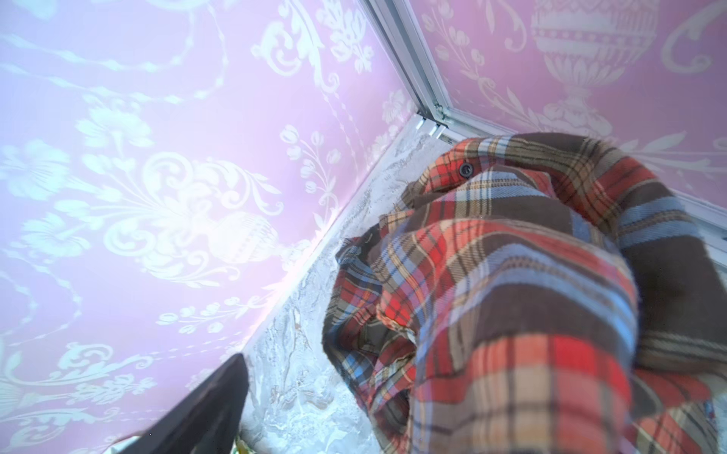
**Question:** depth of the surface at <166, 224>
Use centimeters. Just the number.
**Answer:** 29.4

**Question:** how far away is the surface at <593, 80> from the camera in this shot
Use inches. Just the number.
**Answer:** 8.4

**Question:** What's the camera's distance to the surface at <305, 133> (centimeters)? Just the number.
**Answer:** 33.5

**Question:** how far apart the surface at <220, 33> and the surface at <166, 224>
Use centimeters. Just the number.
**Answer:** 20.0

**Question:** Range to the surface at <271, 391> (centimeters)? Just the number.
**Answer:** 38.8

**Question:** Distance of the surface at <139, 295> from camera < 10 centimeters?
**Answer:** no

